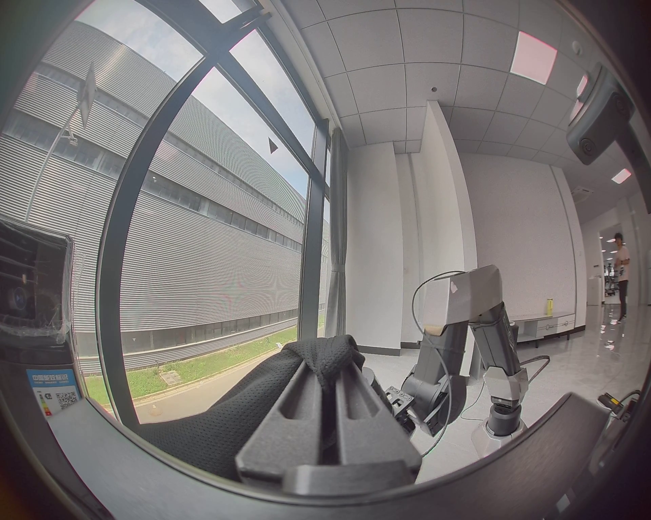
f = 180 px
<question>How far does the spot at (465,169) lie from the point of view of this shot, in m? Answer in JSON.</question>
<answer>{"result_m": 2.085}</answer>
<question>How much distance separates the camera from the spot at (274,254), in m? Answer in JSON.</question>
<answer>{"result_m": 1.225}</answer>
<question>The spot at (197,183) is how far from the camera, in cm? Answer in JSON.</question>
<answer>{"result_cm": 66.4}</answer>
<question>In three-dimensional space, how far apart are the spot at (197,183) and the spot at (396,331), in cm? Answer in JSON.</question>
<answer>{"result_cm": 226.0}</answer>
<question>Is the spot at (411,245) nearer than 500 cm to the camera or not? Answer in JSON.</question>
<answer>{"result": true}</answer>
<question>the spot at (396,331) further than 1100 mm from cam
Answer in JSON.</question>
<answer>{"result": true}</answer>
